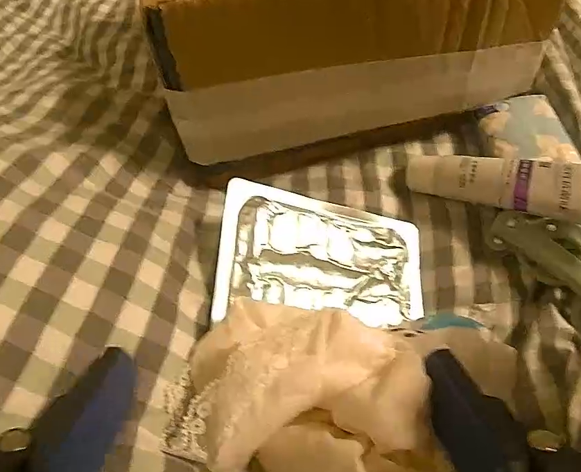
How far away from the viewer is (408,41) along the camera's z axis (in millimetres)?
174

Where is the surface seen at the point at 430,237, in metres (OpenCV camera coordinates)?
(0.068, 0.001, 0.201)

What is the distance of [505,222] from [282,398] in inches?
5.60

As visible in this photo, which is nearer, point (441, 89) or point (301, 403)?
point (301, 403)

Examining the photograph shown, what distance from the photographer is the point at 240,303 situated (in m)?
0.138

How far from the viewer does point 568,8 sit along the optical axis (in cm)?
29.1

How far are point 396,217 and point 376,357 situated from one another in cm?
10.9

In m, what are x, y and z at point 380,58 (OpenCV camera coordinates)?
(0.041, -0.080, 0.178)

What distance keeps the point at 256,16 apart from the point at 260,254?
0.092 m

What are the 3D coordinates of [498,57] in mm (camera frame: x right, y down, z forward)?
(112, -95, 195)

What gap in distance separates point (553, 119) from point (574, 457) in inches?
8.18

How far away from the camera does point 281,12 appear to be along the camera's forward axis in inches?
5.82

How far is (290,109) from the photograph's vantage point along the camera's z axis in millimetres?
191

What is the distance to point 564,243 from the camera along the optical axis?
0.170 m

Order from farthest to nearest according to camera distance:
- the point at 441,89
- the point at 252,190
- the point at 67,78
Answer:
1. the point at 67,78
2. the point at 441,89
3. the point at 252,190

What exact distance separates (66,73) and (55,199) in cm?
14.7

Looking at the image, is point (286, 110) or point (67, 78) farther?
point (67, 78)

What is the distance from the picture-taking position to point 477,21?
171 mm

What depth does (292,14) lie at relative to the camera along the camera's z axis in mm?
150

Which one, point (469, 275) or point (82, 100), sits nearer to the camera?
point (469, 275)

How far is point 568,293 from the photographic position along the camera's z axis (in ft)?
0.551

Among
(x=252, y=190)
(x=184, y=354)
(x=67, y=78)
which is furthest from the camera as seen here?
(x=67, y=78)

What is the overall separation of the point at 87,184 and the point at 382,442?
145mm
